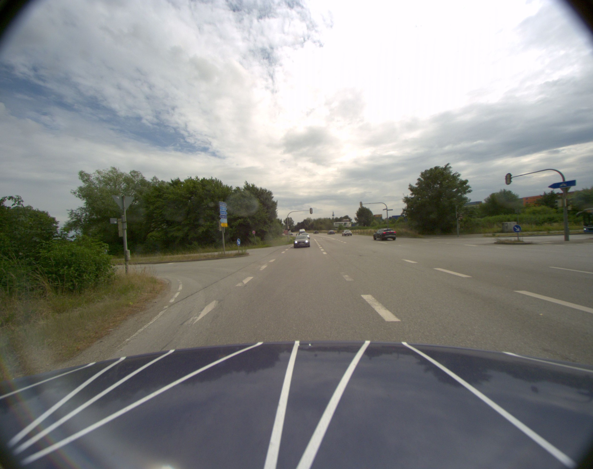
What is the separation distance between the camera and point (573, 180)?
14985 millimetres

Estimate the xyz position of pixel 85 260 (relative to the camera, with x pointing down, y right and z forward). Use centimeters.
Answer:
(68, -618, 607)

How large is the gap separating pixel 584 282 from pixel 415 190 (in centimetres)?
3212

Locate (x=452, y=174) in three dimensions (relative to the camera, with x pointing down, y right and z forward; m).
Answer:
(-8.89, 22.20, 29.94)

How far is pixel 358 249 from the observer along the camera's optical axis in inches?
671

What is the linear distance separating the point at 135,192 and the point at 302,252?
30.0 metres

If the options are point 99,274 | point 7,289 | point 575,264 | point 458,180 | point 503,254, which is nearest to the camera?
point 7,289

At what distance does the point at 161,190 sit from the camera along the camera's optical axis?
30.5m

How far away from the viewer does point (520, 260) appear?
9.02m

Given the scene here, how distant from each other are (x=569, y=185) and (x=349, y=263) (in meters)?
18.6

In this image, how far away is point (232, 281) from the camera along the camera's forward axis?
817cm

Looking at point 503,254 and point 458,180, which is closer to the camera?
point 503,254

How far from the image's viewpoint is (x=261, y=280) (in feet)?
26.0

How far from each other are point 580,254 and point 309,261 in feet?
42.0

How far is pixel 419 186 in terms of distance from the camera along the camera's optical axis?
31.9 meters

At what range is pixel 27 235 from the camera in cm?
697

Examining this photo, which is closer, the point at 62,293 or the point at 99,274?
the point at 62,293

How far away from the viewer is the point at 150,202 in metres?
30.2

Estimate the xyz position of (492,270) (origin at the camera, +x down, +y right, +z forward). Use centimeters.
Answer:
(120, 691, 740)

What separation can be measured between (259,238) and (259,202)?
285 inches

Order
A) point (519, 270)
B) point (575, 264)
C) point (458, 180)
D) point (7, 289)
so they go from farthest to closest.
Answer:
point (458, 180), point (575, 264), point (519, 270), point (7, 289)

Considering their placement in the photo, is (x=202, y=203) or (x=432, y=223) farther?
(x=432, y=223)

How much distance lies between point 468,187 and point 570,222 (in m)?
22.5
